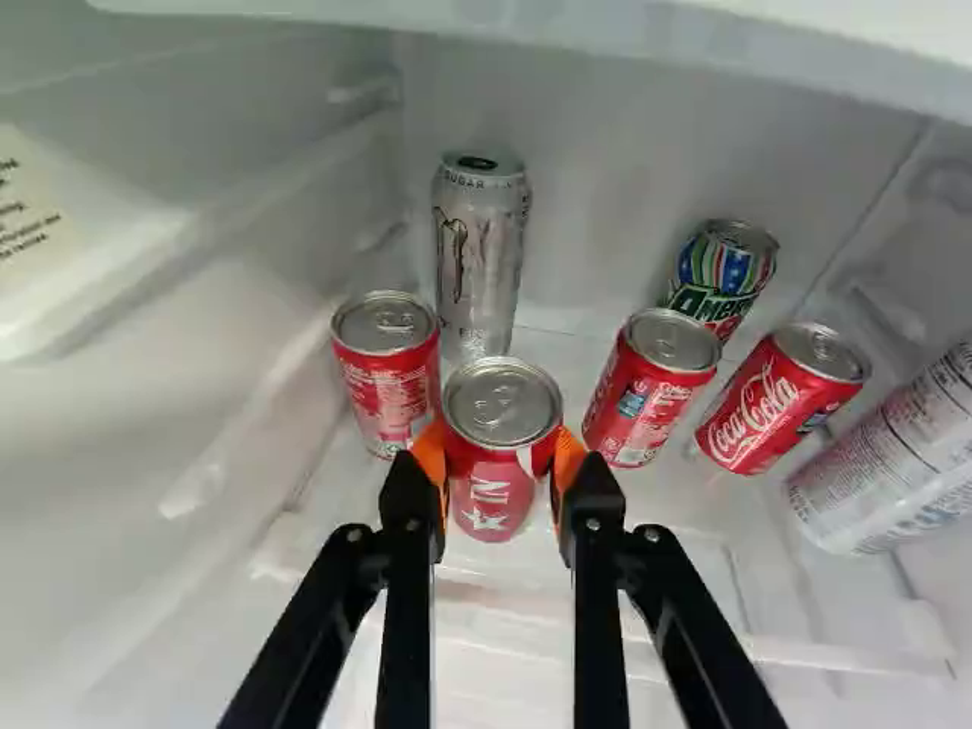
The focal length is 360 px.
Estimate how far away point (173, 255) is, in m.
0.12
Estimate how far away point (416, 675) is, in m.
0.08
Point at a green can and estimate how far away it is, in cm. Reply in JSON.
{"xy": [722, 278], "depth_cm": 26.3}
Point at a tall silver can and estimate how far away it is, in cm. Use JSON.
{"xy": [479, 252], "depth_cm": 23.7}
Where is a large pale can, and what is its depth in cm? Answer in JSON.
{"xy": [904, 473], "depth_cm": 17.7}
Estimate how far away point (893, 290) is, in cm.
26.1
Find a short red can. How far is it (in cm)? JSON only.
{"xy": [389, 380], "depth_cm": 19.0}
